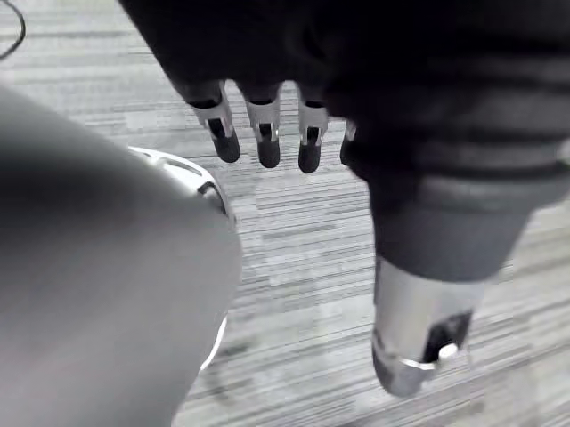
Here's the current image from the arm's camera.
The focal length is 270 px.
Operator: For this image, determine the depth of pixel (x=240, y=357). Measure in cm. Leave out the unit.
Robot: 51.4
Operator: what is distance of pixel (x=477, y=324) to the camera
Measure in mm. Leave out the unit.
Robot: 646
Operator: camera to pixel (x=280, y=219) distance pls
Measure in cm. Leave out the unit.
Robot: 56.7
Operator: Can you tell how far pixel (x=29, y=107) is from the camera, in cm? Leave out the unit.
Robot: 10.8
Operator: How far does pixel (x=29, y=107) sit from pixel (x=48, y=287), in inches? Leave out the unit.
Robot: 3.1
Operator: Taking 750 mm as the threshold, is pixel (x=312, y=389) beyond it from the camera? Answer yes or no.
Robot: No.
